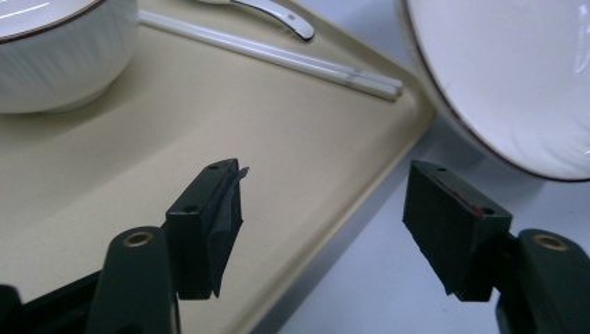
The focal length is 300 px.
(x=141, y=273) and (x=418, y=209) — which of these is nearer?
(x=141, y=273)

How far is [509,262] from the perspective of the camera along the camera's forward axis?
0.066m

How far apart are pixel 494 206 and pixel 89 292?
3.62 inches

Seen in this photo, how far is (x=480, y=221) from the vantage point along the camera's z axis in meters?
0.069

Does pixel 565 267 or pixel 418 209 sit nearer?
pixel 565 267

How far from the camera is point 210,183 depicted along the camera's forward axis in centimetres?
8.1

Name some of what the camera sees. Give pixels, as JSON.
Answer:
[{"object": "white bowl", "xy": [56, 63]}, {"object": "white spoon", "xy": [278, 14]}, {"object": "beige tray", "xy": [278, 139]}]

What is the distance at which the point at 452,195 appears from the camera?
0.078 metres

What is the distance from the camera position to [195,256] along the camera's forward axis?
68 mm

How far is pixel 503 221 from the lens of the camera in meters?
0.068

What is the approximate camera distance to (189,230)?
67 mm

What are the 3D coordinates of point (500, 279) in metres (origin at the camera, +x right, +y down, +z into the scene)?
(0.047, 0.026, 0.069)

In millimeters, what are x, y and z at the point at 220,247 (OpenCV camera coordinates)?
(-19, 20, 77)

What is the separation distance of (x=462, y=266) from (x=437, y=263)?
11 mm

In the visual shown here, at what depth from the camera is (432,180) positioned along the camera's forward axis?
0.086m

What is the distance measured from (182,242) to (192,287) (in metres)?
0.012
